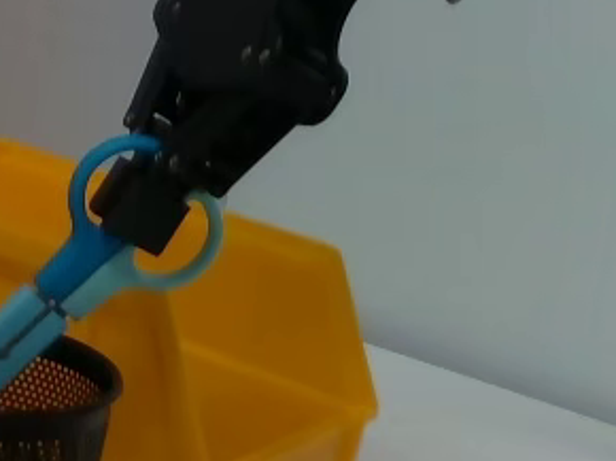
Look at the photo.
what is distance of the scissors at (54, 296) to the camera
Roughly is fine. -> 38 centimetres
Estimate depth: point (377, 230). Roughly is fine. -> 90 centimetres
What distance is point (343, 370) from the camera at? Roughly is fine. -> 55 centimetres
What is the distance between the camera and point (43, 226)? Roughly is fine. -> 60 centimetres
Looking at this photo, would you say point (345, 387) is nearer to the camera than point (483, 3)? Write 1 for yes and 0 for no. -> 1
